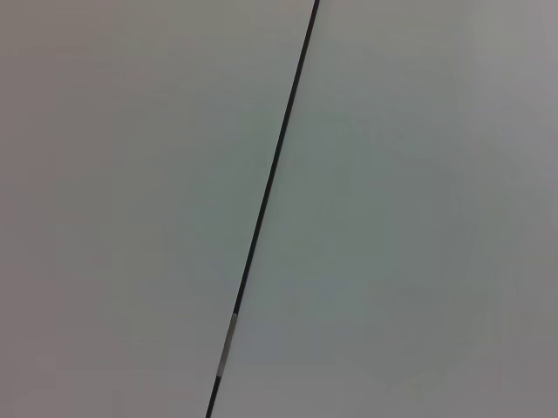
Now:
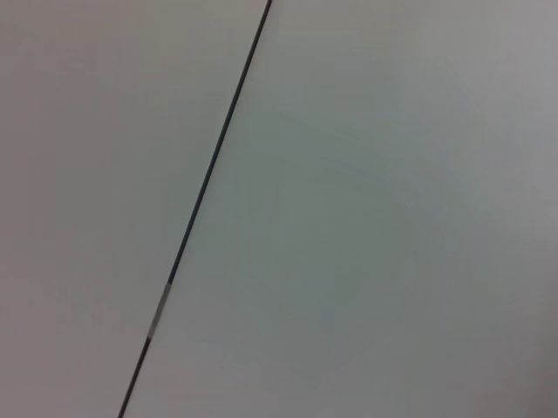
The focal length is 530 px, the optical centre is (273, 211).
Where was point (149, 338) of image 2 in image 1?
[219, 376]
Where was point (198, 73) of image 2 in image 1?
[248, 76]
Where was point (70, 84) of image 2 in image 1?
[111, 102]
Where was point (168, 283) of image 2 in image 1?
[234, 313]
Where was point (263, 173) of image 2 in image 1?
[329, 181]
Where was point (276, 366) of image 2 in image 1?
[363, 398]
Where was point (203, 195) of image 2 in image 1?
[264, 211]
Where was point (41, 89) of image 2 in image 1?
[80, 110]
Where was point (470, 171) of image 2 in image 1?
out of view
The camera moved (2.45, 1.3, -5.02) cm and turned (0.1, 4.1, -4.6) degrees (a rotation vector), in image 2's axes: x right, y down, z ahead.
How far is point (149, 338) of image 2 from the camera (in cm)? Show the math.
Same point in image 1: (219, 376)
Lens distortion: small
Corrected for the turn = (219, 376) rotated by (-0.1, -4.1, 4.6) degrees = (167, 372)
Parallax in y = 372 - 338 = 34 px
Pixels from centre = 372 - 211 = 161 px
Depth = (focal length * move down - pixels from centre * move ahead) / parallax = (530 * 1.3 - 161 * (-5.02)) / 34 = (689 - (-808.22)) / 34 = 1497.22 / 34 = 44.0 cm
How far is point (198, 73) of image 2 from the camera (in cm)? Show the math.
Same point in image 1: (248, 76)
Lens distortion: small
Corrected for the turn = (248, 76) rotated by (-0.1, -4.1, 4.6) degrees = (221, 73)
Parallax in x = 221 - 198 = 23 px
Pixels from centre = 221 - 273 = -52 px
Depth = (focal length * move right - pixels from centre * move ahead) / parallax = (530 * 2.45 - (-52) * (-5.02)) / 23 = (1298.5 - 261.04) / 23 = 1037.46 / 23 = 45.1 cm
